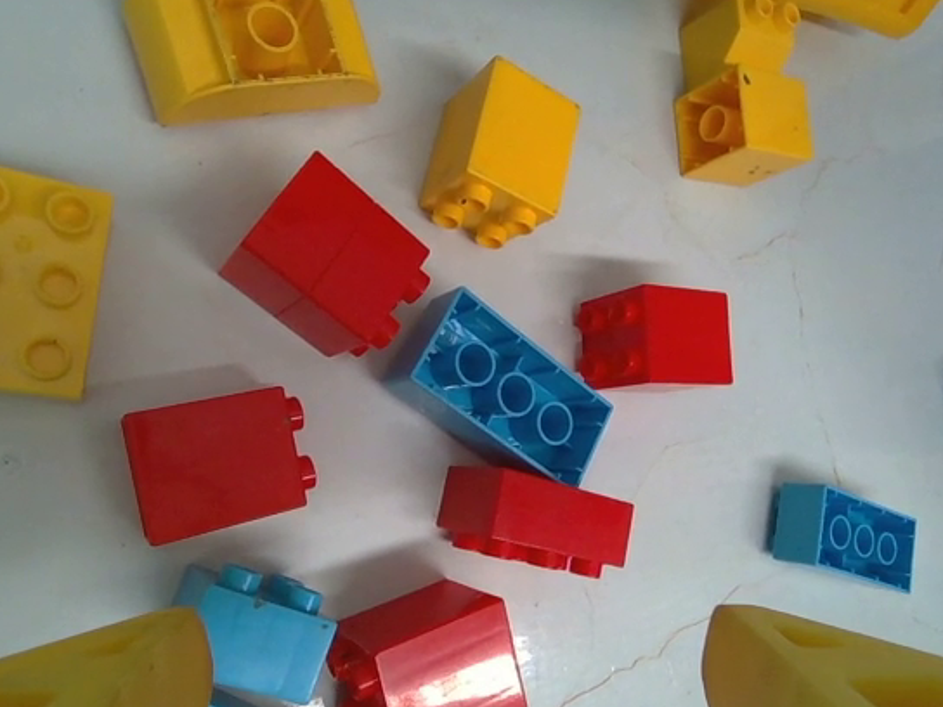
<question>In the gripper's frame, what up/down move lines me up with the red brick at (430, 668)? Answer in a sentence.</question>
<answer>In gripper coordinates, the vertical correction needed to align with the red brick at (430, 668) is 6.4 centimeters down.</answer>
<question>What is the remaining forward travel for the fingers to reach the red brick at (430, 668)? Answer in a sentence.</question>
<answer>The remaining forward travel before the fingers are even with the red brick at (430, 668) is 5.3 centimeters.</answer>
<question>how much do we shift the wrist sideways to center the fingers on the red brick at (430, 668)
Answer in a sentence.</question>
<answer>Centering the tool tip on the red brick at (430, 668) calls for a sideways translation of 0.5 centimeters left.</answer>
